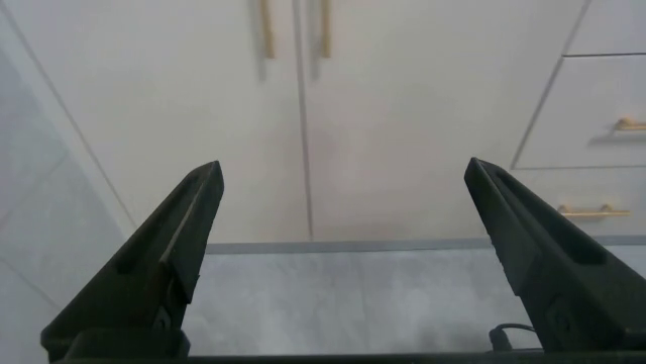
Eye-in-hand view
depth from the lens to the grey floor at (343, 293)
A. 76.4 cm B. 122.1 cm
A
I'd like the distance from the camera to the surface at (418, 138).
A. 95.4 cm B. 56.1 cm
B
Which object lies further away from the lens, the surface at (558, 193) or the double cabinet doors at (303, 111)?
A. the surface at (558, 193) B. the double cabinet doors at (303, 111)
A
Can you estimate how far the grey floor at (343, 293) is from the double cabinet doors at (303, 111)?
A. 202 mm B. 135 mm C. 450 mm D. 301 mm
C
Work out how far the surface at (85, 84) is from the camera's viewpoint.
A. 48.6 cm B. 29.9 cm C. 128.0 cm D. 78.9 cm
A
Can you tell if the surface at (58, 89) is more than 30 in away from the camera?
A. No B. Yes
A
